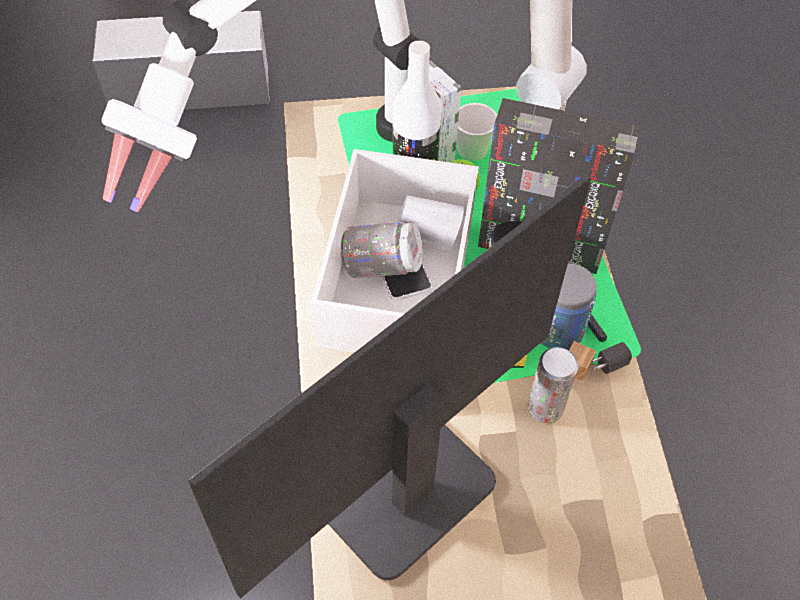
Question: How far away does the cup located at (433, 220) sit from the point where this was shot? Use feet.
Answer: 4.9 feet.

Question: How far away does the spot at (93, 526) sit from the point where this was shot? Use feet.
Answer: 7.1 feet.

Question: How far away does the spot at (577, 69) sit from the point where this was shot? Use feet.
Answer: 5.1 feet.

